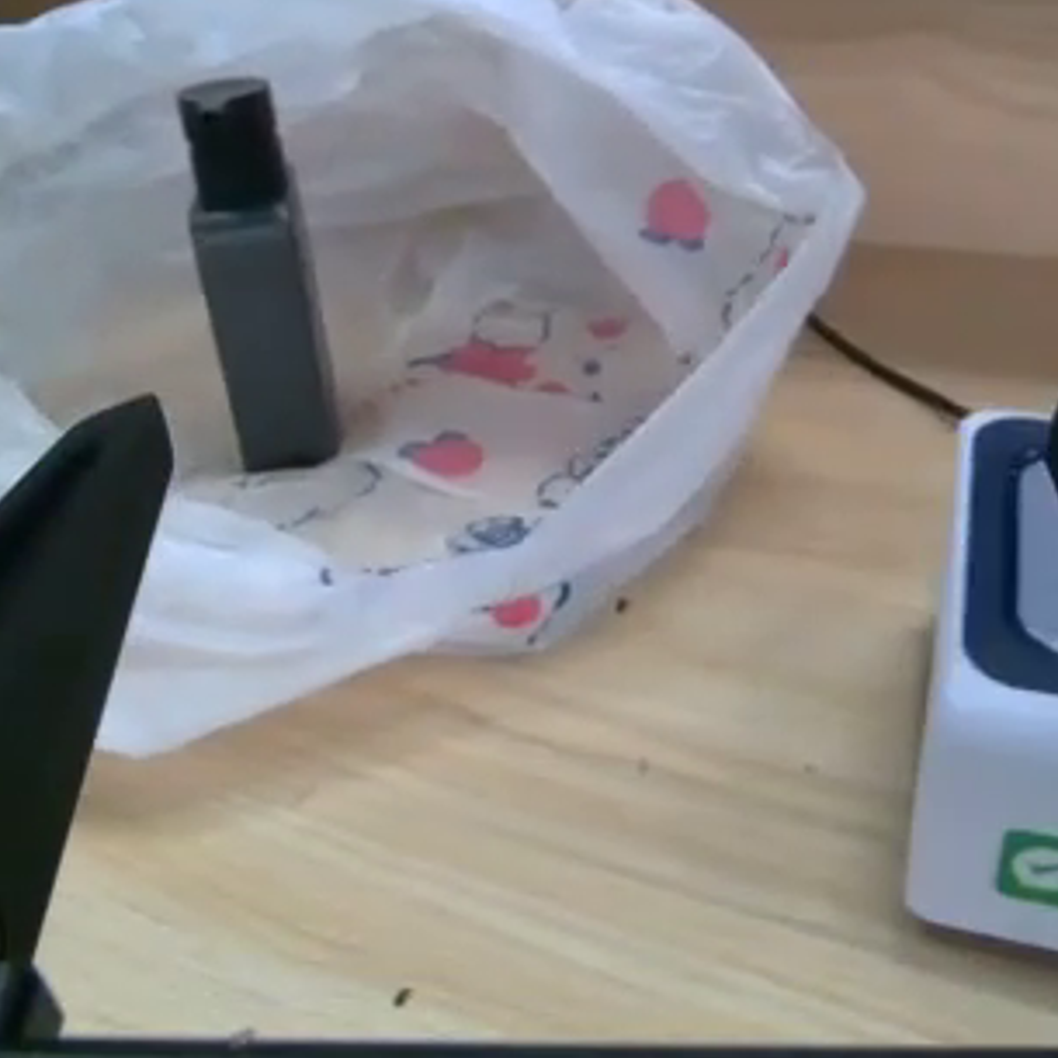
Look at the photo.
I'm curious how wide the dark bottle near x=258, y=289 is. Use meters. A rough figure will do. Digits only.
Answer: 0.04
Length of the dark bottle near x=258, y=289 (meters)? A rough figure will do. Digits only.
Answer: 0.13
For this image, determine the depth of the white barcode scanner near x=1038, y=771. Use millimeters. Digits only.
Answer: 216
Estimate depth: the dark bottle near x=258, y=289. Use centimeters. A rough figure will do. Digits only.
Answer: 38
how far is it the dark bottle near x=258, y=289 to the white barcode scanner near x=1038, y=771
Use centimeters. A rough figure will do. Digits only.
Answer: 28
